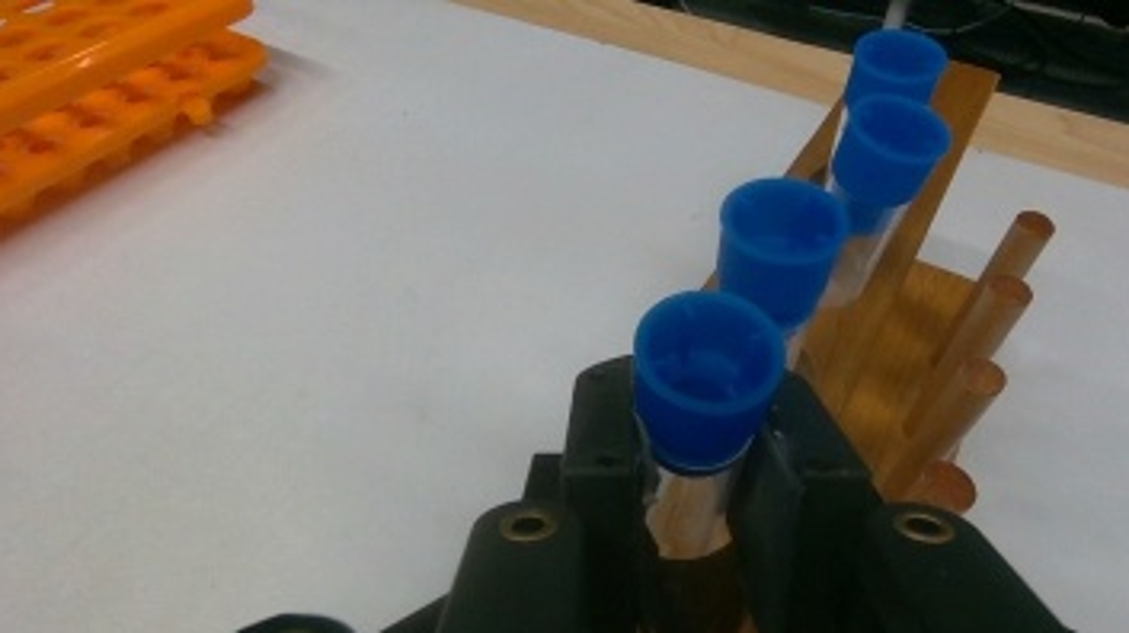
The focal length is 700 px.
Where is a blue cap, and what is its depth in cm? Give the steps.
Position in the image: (708, 324)
Edges: (708, 292), (708, 471)
Size in pixels = 471 − 292 = 179 px
True size ≈ 2.2 cm
Distance = focal length × true size / size in pixels = 700 × 2.2 / 179 = 8.6 cm
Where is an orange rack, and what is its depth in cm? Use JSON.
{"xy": [71, 75], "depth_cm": 26.7}
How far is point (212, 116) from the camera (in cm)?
33.2
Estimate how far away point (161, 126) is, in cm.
30.9
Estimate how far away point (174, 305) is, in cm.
25.5
